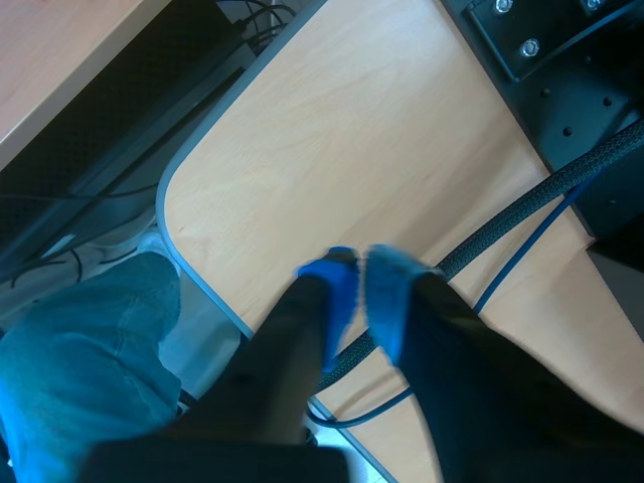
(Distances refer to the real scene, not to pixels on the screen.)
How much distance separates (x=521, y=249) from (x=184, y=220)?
0.784 ft

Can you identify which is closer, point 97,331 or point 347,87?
point 347,87

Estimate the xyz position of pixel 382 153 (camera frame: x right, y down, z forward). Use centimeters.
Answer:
(3.8, -6.4, 26.4)

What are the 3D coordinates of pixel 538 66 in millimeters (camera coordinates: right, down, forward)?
(129, -110, 236)

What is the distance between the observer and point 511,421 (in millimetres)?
62

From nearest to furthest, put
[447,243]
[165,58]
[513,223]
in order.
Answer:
[513,223]
[447,243]
[165,58]

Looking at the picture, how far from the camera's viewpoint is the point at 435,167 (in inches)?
10.55

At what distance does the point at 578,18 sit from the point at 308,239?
211 mm

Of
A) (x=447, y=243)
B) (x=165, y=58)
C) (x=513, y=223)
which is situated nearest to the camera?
(x=513, y=223)

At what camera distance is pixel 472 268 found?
0.29 m

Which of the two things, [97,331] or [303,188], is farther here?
[97,331]

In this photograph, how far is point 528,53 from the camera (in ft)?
0.77

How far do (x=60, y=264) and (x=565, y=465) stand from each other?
1080 mm

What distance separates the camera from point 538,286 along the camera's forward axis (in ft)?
0.96

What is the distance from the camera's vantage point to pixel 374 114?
0.26 metres

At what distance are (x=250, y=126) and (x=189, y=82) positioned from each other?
0.19 metres

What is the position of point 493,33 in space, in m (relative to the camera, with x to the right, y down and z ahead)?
(0.100, -0.128, 0.232)

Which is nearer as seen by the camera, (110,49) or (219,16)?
(110,49)

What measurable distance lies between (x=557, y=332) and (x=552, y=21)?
218 millimetres

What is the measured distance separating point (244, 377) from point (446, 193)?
23.5 centimetres

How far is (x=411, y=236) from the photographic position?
281 millimetres

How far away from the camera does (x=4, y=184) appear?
0.39m

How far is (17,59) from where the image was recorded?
0.833ft
